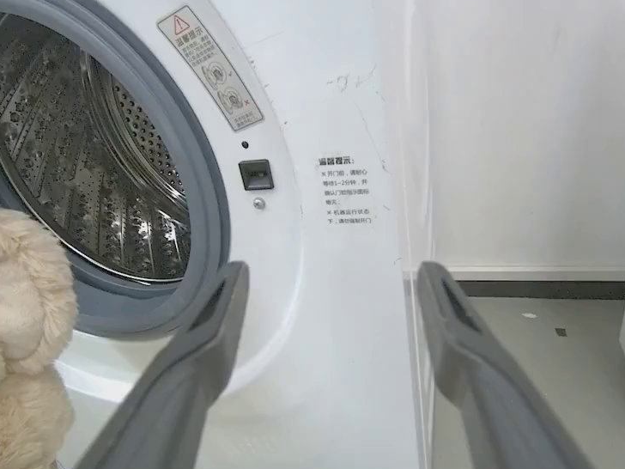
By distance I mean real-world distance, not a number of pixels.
The distance of the spot at pixel column 348, row 99 from the spot at pixel column 300, row 334 is about 7.5 inches.
distance from the spot at pixel column 526, row 83 to the spot at pixel column 601, row 319 is roughly 18.1 inches
Looking through the camera, the spot at pixel column 300, row 334 is about 13.5 inches away.
In this image, the depth of the spot at pixel column 384, row 235 is roughly 11.0 inches.
In the depth comparison of the spot at pixel column 312, row 264 and the spot at pixel column 348, row 99, the closer one is the spot at pixel column 348, row 99.
From the look of it, the spot at pixel column 384, row 84 is 9.3 inches from the camera.
The direct distance between the spot at pixel column 312, row 264 and the spot at pixel column 384, row 235 works out to 2.3 inches.
Of the two, the spot at pixel column 601, row 319 and the spot at pixel column 526, row 83, the farther is the spot at pixel column 601, row 319.
